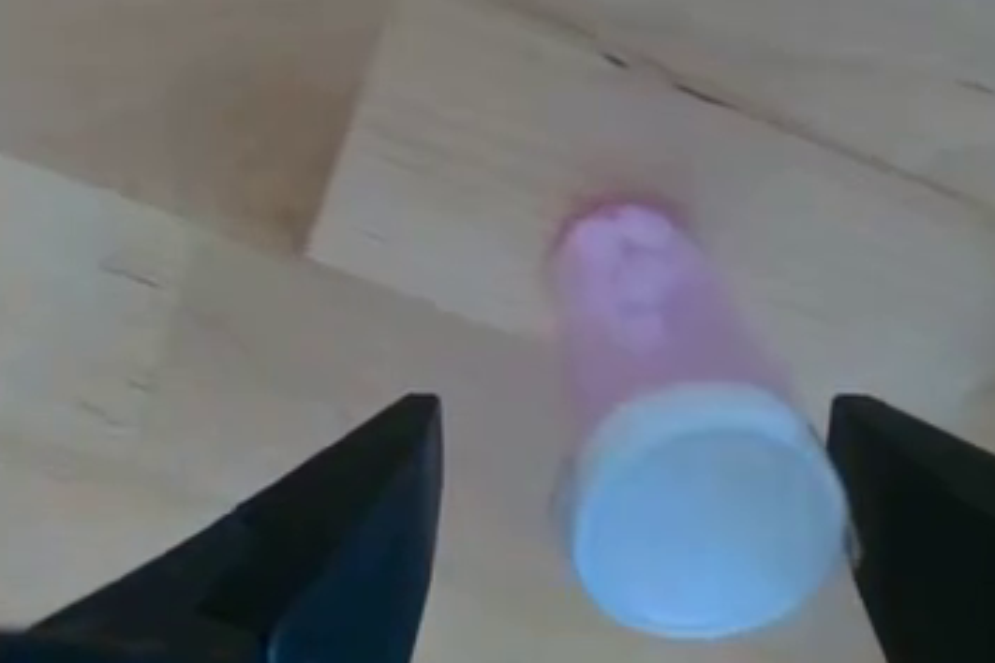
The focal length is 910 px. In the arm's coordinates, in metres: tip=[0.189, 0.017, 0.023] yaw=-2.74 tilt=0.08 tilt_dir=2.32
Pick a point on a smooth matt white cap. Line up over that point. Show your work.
Smooth matt white cap: at (709, 509)
Where the gripper would land: (655, 424)
Gap right in the picture ≈ 0.001 m
Gap up in the picture ≈ 0.008 m, ignoring height (the point only appears below the landing spot because of the viewpoint)
Picture right, in the arm's axes = (cos(yaw), sin(yaw)) = (cos(-2.74), sin(-2.74)) = (-0.920, -0.391)
Picture up, in the arm's axes = (-sin(yaw), cos(yaw)) = (0.391, -0.920)
Move = gap right × picture right + gap up × picture up = 0.001 × (-0.920, -0.391) + 0.008 × (0.391, -0.920) = (0.002, -0.008) m
Goal = tip + move = (0.189, 0.017) + (0.002, -0.008) = (0.191, 0.009) m
Length of the move = √(0.002² + (-0.008)²) = 0.008 m
Already lined up (within 0.02 m)? 0.008 < 0.02, so yes
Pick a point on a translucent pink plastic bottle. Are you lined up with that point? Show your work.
Translucent pink plastic bottle: at (642, 321)
Where the gripper would land: (655, 424)
Gap right in the picture ≈ -0.002 m
Gap up in the picture ≈ 0.012 m
Picture right, in the arm's axes = (cos(yaw), sin(yaw)) = (cos(-2.74), sin(-2.74)) = (-0.920, -0.391)
Picture up, in the arm's axes = (-sin(yaw), cos(yaw)) = (0.391, -0.920)
Move = gap right × picture right + gap up × picture up = -0.002 × (-0.920, -0.391) + 0.012 × (0.391, -0.920) = (0.007, -0.010) m
Goal = tip + move = (0.189, 0.017) + (0.007, -0.010) = (0.196, 0.007) m
Length of the move = √(0.007² + (-0.010)²) = 0.012 m
Lined up (within 0.02 m)? 0.012 < 0.02, so yes
